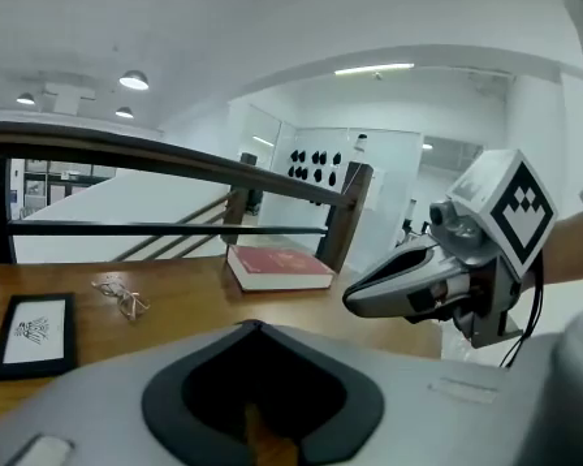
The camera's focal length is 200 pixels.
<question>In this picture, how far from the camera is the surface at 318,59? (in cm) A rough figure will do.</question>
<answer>136 cm.</answer>
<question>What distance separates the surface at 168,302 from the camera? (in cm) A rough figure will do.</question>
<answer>29 cm.</answer>
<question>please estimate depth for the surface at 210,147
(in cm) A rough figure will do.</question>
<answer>283 cm.</answer>
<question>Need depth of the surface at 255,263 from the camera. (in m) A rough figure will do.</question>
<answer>0.46 m.</answer>
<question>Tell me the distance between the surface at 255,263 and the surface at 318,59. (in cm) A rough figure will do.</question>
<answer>181 cm.</answer>
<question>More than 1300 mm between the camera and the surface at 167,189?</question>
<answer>Yes.</answer>
